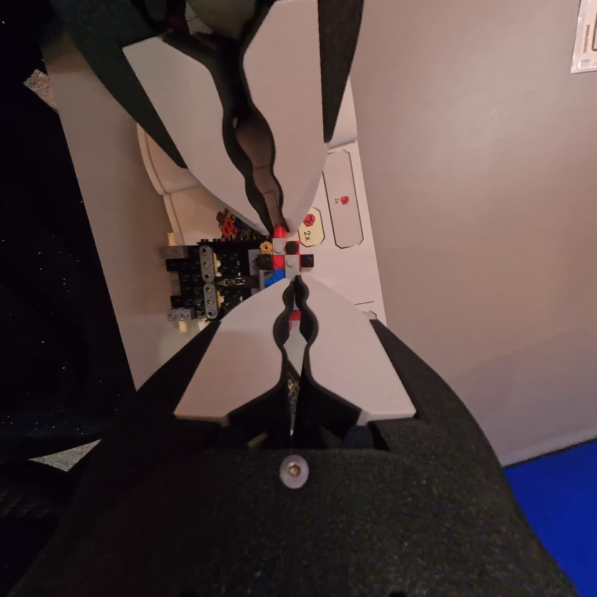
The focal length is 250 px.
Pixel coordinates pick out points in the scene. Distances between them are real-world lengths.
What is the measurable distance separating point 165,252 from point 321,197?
0.102m

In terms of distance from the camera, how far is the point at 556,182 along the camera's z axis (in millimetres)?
132

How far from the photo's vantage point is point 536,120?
5.06 inches

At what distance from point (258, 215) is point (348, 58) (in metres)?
0.071

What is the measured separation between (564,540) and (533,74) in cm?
22.6

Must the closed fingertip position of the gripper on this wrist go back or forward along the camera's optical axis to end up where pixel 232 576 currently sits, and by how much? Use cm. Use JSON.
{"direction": "back", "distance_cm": 10.6}

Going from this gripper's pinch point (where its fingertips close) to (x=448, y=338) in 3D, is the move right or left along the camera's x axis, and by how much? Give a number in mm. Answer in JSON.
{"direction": "right", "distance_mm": 94}

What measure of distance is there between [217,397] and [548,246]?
7.18 inches

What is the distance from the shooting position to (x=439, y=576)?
0.124 ft

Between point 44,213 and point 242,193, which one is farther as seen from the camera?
point 44,213

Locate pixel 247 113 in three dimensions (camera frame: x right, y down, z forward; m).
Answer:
(-0.030, -0.109, 0.147)

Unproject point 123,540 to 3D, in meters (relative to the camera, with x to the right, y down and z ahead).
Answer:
(-0.029, 0.040, 0.042)

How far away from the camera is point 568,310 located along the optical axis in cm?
14.1

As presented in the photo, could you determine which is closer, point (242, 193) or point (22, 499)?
point (242, 193)

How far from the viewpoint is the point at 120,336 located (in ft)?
0.754

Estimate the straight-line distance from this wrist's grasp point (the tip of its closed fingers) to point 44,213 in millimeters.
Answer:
210

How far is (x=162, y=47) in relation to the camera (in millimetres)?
81

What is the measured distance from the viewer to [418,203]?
145 mm

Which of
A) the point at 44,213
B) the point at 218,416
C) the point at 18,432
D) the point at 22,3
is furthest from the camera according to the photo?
the point at 18,432

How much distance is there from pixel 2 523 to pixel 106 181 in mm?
302

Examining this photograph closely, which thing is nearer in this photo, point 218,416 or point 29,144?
point 218,416

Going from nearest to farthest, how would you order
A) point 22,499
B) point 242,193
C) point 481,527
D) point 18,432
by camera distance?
1. point 481,527
2. point 242,193
3. point 18,432
4. point 22,499

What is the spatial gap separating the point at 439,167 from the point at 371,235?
0.051 metres

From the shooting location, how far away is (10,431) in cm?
23.4

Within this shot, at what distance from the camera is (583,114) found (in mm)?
125

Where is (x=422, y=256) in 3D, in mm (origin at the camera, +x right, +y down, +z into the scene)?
(74, -25, 149)

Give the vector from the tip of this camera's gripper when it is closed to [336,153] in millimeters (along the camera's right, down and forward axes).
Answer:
(23, -75, 2)
